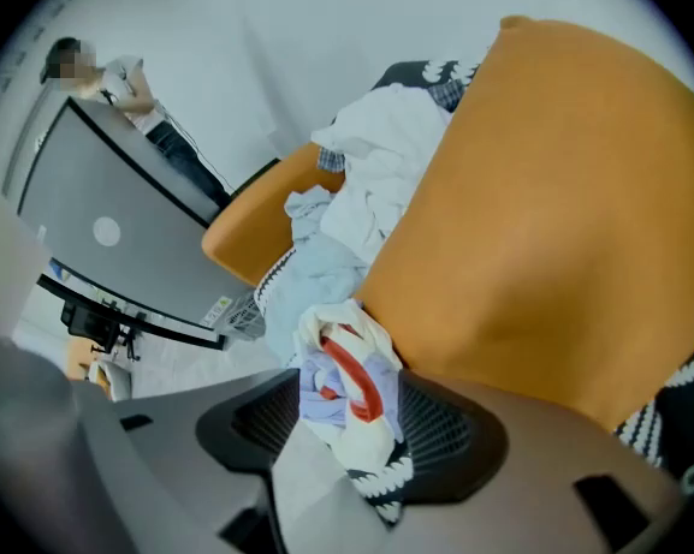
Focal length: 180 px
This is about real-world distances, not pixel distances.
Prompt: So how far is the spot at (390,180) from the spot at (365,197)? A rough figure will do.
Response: 0.06 m.

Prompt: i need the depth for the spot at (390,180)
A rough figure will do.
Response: 0.27 m.

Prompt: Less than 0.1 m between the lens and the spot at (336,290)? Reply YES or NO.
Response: NO.

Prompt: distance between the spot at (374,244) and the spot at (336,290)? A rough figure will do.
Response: 0.10 m.

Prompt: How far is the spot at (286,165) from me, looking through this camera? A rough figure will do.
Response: 0.37 m.

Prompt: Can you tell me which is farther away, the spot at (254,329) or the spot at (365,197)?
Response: The spot at (254,329).

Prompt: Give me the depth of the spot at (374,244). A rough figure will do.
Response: 0.29 m.

